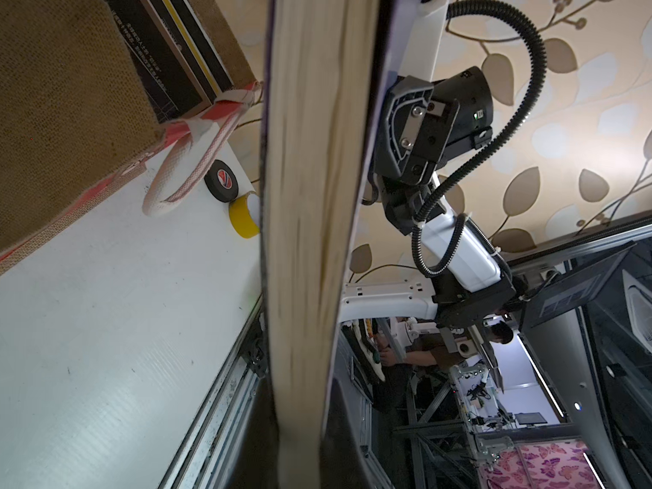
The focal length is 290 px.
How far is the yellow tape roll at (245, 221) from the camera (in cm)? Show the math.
Physical span: about 8.5 cm
Edges: (244, 195), (244, 237)
Span in pixels = 237 - 195 = 42 px
Depth = focal length * physical span / span in pixels = 290 * 8.5 / 42 = 58.7 cm
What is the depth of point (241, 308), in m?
0.554
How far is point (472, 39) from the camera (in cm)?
57.5
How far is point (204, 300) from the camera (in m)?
0.479
